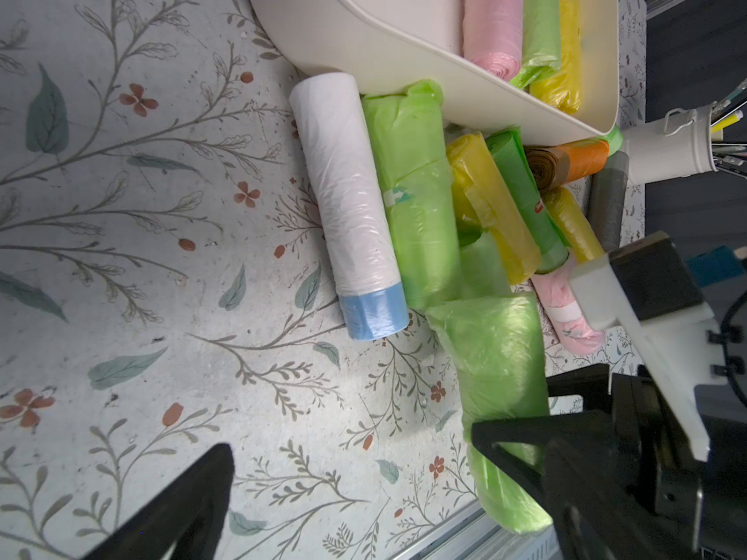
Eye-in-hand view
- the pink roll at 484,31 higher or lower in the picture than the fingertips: Higher
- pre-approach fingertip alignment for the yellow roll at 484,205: Right: 0.079 m and up: 0.025 m
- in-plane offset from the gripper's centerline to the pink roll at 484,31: Right: 0.084 m and up: 0.144 m
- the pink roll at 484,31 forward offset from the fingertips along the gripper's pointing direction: 0.263 m
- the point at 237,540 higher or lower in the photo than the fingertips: Lower
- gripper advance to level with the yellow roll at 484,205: 0.185 m
